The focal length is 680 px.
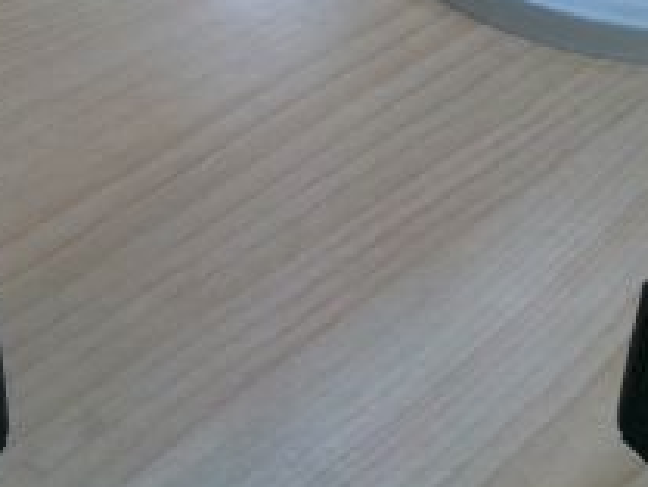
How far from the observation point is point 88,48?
224 mm

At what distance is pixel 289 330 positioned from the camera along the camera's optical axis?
168 mm

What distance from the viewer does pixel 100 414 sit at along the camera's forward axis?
153 mm

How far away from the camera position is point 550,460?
0.499 feet

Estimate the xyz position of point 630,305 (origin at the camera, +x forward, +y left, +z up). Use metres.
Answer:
(0.175, -0.074, -0.016)

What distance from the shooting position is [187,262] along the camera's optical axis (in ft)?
0.58

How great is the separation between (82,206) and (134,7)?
0.09 metres

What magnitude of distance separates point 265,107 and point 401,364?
9.3 cm

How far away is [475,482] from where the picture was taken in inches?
5.85

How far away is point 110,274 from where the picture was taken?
0.17m

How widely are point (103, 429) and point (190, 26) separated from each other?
0.467 feet

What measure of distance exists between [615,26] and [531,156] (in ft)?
0.18

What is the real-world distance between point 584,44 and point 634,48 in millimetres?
14

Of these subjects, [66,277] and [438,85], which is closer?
[66,277]

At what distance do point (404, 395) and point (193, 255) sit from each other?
0.07m

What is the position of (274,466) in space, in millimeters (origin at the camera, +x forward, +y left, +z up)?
(148, 11, -50)

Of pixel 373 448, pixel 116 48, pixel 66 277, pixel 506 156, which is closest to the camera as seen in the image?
pixel 373 448

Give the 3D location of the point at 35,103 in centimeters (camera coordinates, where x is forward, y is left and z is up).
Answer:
(20.9, 9.3, 4.5)

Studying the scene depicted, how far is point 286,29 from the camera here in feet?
0.75

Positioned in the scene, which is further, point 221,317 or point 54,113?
point 54,113

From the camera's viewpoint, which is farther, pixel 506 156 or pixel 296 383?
pixel 506 156

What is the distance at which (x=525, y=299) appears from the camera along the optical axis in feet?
0.57

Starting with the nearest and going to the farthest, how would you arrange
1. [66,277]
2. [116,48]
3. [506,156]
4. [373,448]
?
[373,448] → [66,277] → [506,156] → [116,48]
